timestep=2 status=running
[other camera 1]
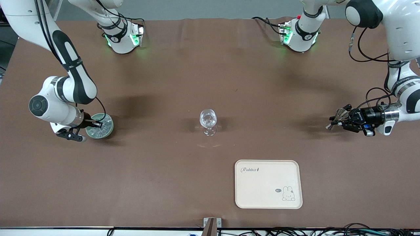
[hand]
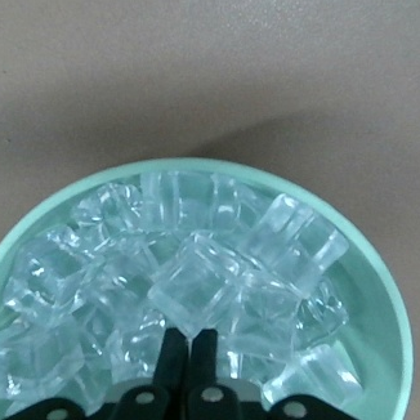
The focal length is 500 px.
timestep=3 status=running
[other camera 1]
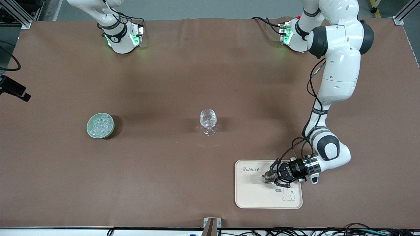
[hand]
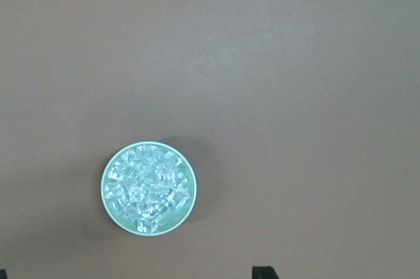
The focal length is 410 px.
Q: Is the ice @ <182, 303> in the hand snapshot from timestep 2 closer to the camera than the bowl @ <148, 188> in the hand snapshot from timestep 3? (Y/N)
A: Y
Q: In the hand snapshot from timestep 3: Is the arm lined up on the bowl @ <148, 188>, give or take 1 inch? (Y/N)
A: N
